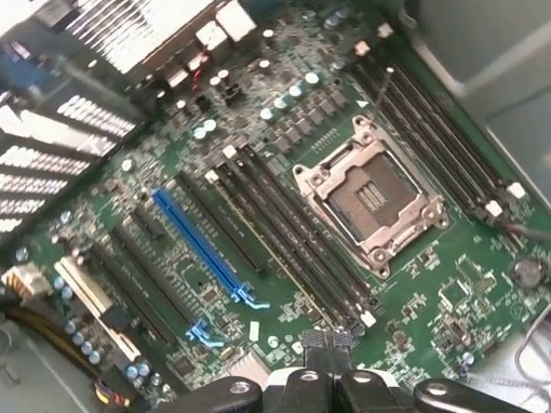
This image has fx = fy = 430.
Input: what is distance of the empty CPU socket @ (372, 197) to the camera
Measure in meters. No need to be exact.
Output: 0.30 m.
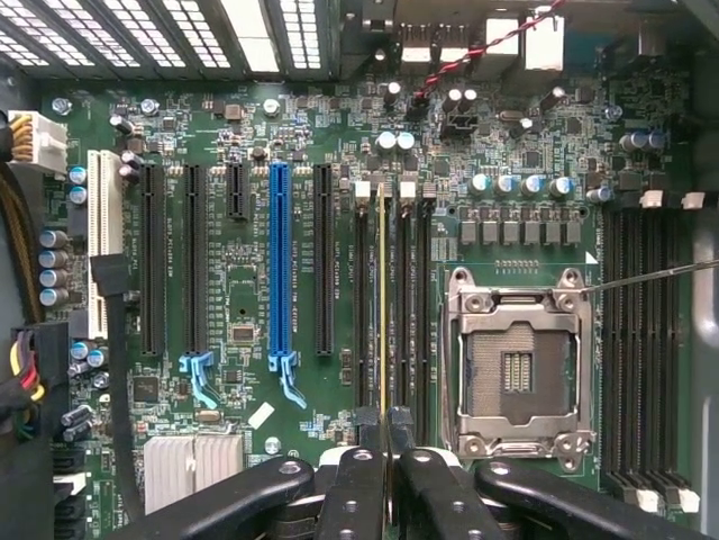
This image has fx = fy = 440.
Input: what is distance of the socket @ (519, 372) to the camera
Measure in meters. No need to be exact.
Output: 0.22 m.
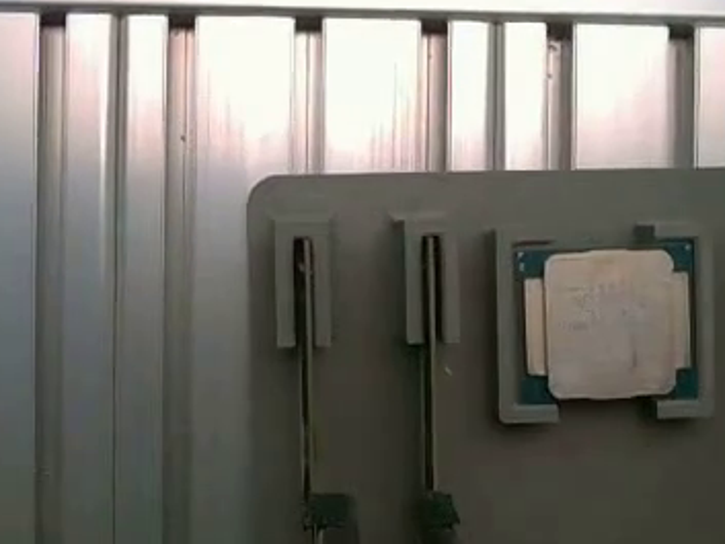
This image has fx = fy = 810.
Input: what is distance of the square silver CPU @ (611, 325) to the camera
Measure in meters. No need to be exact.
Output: 0.24 m.
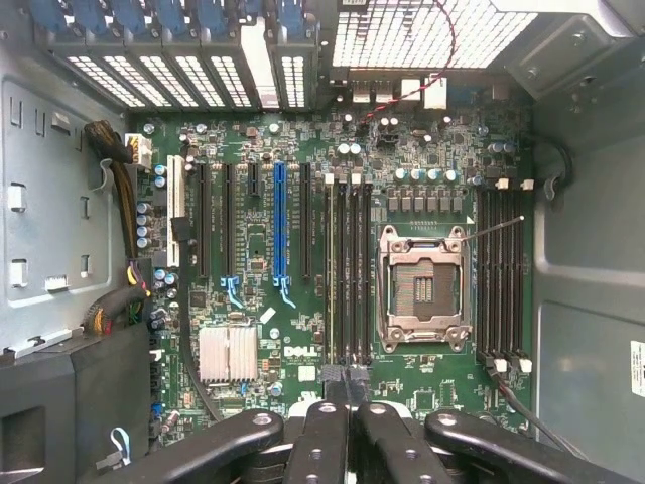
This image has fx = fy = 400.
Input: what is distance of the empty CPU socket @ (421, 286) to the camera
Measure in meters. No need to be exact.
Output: 0.32 m.
